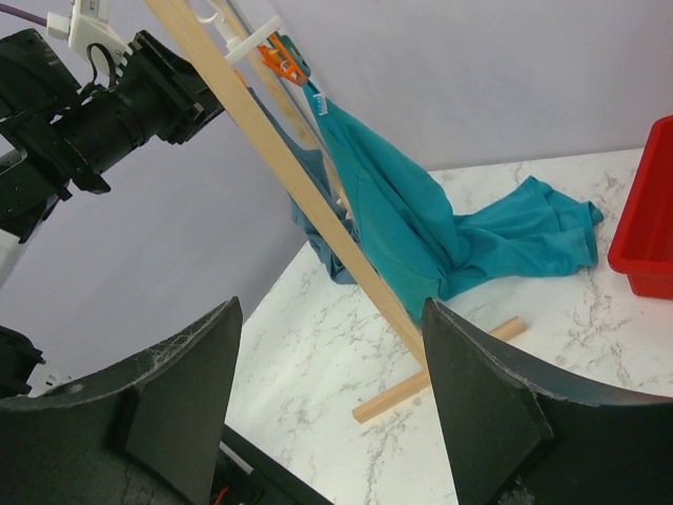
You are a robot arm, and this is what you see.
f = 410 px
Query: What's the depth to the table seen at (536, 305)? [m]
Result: 0.581 metres, roughly.
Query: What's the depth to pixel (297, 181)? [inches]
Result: It's roughly 15.5 inches from the lens.
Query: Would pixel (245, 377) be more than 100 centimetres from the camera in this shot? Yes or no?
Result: no
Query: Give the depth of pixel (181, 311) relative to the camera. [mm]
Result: Somewhere near 924 millimetres.
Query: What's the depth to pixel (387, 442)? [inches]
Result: Looks like 22.0 inches.
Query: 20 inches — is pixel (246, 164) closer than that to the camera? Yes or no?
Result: no
